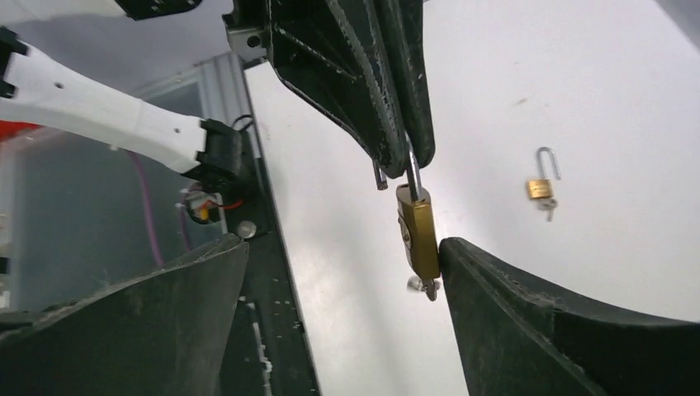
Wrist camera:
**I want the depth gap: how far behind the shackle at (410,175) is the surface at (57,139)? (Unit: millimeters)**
586 mm

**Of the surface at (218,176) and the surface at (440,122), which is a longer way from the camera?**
the surface at (440,122)

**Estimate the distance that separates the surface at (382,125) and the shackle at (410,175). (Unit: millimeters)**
21 mm

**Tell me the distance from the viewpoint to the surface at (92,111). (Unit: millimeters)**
367 mm

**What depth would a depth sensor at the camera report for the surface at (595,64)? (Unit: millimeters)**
561 mm

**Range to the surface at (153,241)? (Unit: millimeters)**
602 mm

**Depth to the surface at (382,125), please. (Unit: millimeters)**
129 mm

